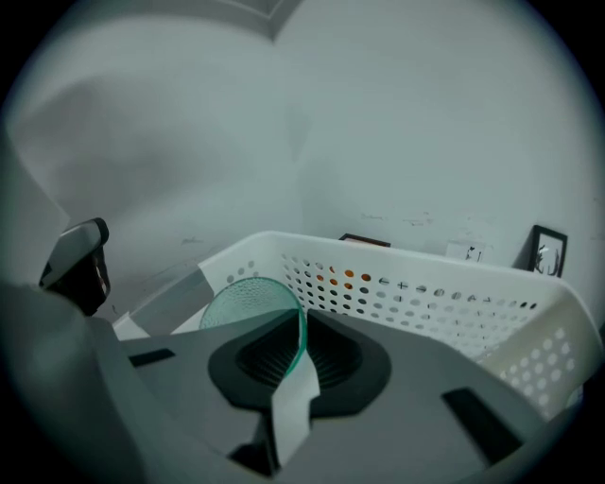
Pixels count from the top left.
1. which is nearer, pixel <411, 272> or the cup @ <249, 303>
It's pixel <411, 272>.
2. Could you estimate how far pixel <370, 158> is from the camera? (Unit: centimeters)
Estimated at 32.9 cm.
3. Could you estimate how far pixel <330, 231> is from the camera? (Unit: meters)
Somewhere near 0.518 m.
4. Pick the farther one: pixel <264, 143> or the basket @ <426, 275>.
Looks like pixel <264, 143>.
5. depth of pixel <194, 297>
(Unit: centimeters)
Approximately 11.5 cm.
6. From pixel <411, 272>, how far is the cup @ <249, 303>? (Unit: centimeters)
It's about 14.2 cm.
